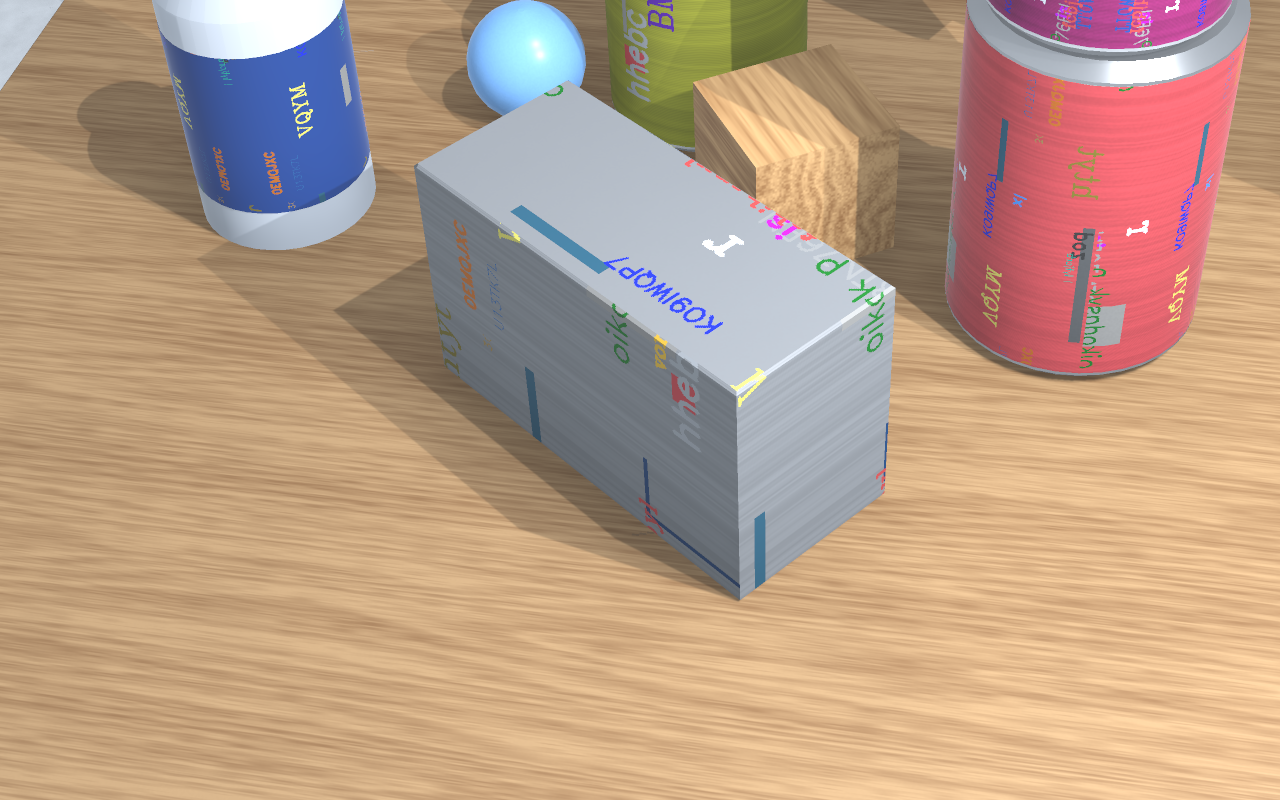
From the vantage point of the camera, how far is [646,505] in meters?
0.555

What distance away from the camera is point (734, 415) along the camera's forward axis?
49.4 cm

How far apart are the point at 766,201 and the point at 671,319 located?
11.1cm

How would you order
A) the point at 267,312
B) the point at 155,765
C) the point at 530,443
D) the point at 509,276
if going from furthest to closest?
the point at 267,312 → the point at 530,443 → the point at 509,276 → the point at 155,765

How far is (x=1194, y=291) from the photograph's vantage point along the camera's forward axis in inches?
23.31

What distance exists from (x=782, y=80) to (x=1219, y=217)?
14.5cm

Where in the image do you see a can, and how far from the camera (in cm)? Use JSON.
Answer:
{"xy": [1085, 192], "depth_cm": 54.5}

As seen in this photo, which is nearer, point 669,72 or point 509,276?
point 509,276

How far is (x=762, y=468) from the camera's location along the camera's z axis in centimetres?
51.4

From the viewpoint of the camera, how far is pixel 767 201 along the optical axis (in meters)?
0.608

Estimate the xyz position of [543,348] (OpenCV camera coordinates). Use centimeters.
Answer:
(-2.6, -1.4, 55.5)

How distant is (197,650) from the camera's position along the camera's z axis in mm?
538

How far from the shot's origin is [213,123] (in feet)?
2.043

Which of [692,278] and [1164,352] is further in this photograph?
[1164,352]

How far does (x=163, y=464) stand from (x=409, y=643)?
0.335 feet

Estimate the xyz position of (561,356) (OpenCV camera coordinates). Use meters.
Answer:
(-0.021, -0.012, 0.549)

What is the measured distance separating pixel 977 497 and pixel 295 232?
233mm

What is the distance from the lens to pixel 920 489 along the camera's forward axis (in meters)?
0.568

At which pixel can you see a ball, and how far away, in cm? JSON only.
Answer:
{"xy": [523, 54], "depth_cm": 66.8}
